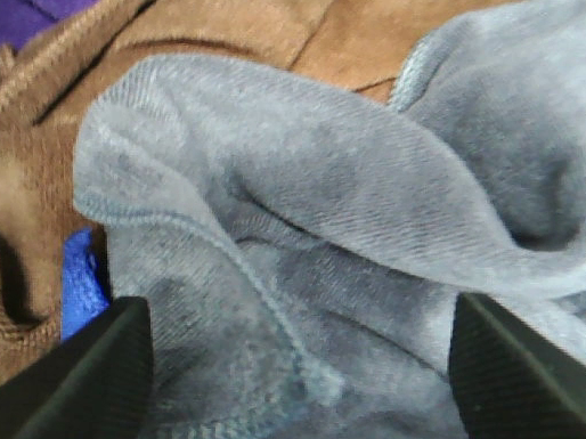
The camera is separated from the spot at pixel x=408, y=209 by 16 centimetres.
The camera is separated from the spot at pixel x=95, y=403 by 9 centimetres.
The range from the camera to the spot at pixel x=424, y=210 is 16 centimetres.
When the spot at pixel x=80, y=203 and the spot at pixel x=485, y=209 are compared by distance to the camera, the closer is the spot at pixel x=80, y=203.
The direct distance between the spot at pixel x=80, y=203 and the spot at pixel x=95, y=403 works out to 5 centimetres.
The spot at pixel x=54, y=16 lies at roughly 20 centimetres from the camera.
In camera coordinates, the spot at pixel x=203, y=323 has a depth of 13 centimetres.
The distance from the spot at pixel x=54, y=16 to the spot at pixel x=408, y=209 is 14 centimetres.
